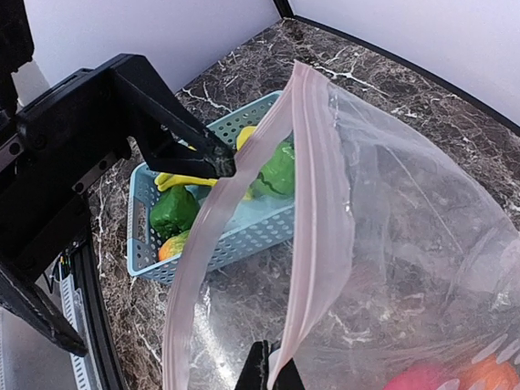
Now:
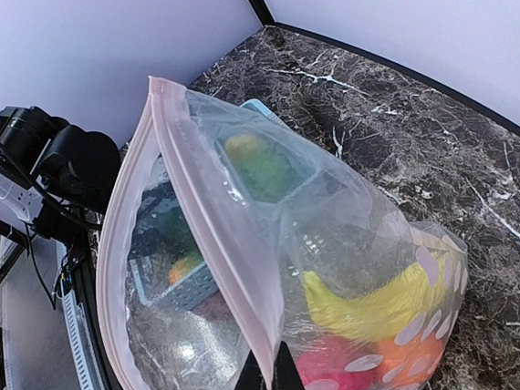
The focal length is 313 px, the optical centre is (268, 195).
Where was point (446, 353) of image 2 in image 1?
hidden
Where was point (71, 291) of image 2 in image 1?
[70, 275]
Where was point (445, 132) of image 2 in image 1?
[465, 139]
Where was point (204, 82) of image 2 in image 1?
[219, 70]
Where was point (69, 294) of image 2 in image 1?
[67, 279]
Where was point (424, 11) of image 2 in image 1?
[452, 16]
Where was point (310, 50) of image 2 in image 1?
[330, 46]
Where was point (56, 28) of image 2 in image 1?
[70, 6]
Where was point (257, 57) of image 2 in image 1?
[275, 49]
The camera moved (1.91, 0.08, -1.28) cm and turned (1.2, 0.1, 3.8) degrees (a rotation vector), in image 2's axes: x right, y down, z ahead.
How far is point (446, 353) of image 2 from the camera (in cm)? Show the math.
Match in image 1: hidden, so can't triangulate
Depth by eye ≈ 27.1 cm
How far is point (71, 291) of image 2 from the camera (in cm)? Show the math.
Match in image 1: (70, 275)
Lens distortion: too large to triangulate
Depth by eye ≈ 57.7 cm
